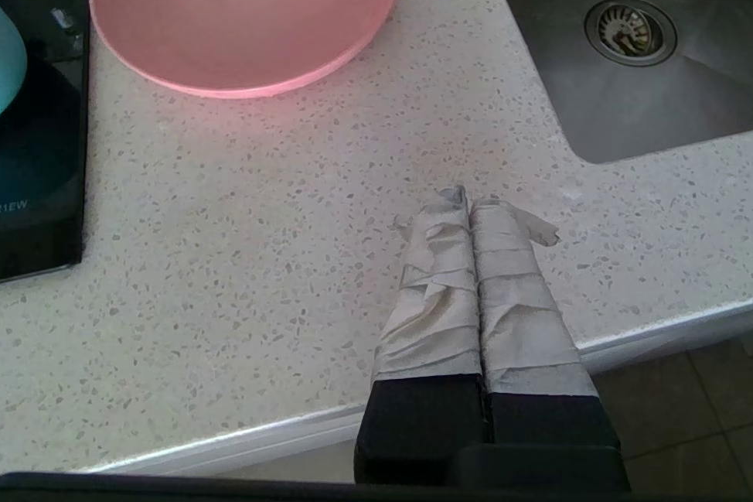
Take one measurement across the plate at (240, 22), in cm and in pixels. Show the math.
True span ≈ 17.8 cm
Edges: (93, 22), (384, 22)
Span in the image = 384 - 93 = 291 px
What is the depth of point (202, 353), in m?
0.255
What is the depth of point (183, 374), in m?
0.250
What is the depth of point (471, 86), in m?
0.330
